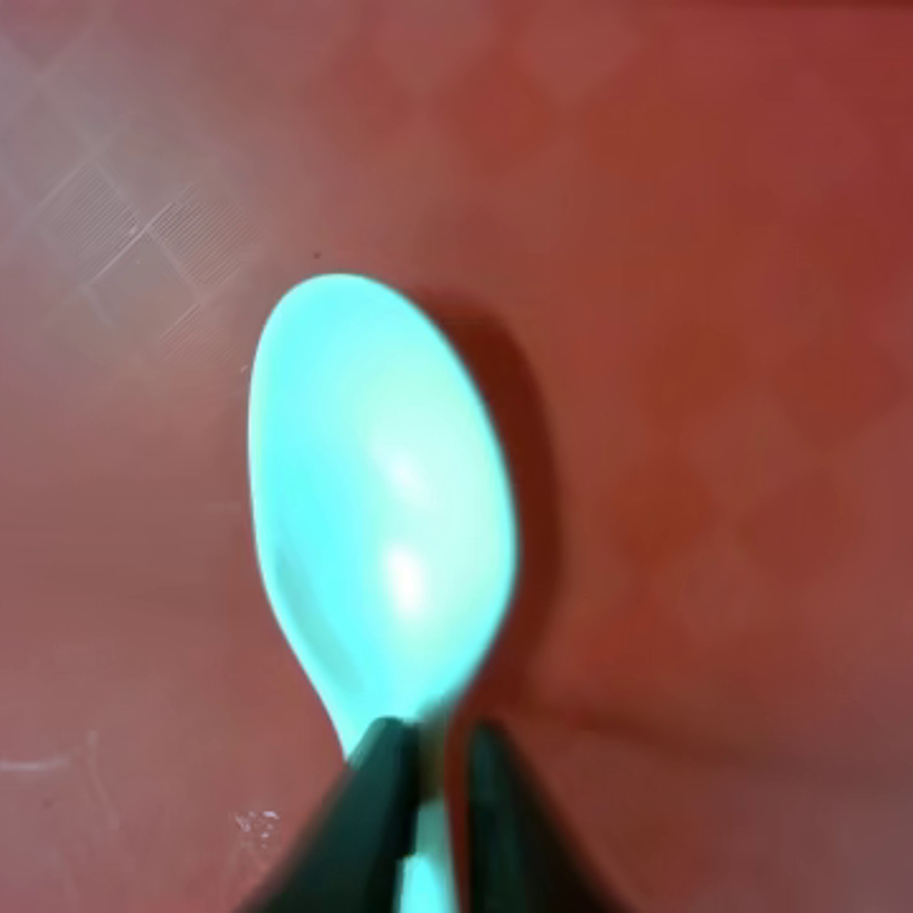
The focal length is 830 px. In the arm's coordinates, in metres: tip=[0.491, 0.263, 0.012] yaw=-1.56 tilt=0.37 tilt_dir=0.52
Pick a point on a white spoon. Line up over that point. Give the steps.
White spoon: at (384, 521)
Where the gripper would land: (434, 756)
Offset right in the picture ~ -0.007 m
Offset up in the picture ~ 0.027 m
Picture right, in the arm's axes = (cos(yaw), sin(yaw)) = (cos(-1.56), sin(-1.56)) = (0.011, -1.000)
Picture up, in the arm's axes = (-sin(yaw), cos(yaw)) = (1.000, 0.011)
Move = offset right * picture right + offset up * picture up = -0.007 * (0.011, -1.000) + 0.027 * (1.000, 0.011) = (0.027, 0.007) m
Target = tip + move = (0.491, 0.263) + (0.027, 0.007) = (0.518, 0.270) m
Distance to move = sqrt(0.027**2 + 0.007**2) = 0.028 m
Lined up before the move (within 0.02 m)? 0.028 >= 0.02, so no
